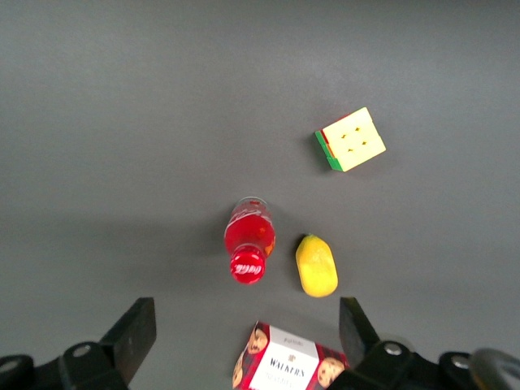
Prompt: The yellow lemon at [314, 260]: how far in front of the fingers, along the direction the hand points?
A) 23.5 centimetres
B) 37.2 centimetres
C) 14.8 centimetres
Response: A

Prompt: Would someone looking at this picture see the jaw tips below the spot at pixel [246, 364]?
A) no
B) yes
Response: A

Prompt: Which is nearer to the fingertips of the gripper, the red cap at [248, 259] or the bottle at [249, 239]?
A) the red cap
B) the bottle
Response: A

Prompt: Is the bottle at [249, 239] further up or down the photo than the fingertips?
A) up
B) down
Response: A

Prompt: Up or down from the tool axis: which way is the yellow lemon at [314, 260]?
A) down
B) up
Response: A

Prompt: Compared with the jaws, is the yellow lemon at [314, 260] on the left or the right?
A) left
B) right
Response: B

